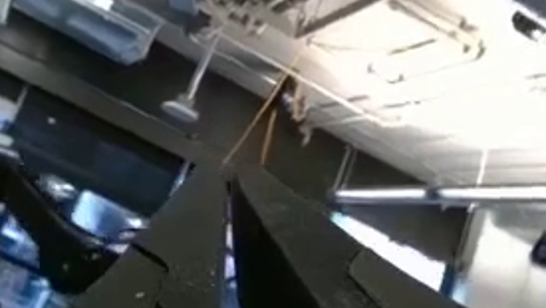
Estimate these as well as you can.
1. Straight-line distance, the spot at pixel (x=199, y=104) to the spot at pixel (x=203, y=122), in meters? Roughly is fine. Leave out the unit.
0.12
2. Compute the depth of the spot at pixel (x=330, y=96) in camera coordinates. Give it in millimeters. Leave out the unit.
4098
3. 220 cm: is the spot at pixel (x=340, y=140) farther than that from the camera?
Yes
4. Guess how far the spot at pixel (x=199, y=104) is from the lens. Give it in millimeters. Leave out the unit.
4348
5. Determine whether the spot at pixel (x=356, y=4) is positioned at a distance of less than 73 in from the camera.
No
